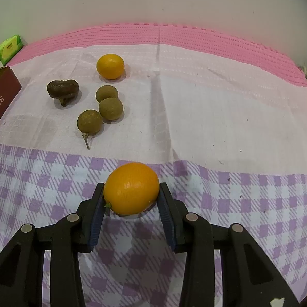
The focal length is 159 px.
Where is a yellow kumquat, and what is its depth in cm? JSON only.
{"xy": [131, 191], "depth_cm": 9.7}
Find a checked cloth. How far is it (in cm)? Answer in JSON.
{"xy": [235, 203], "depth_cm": 11.4}
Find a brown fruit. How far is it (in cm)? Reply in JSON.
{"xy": [63, 90], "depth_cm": 16.6}
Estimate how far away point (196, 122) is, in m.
0.161
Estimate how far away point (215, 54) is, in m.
0.244
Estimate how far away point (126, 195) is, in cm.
9.7
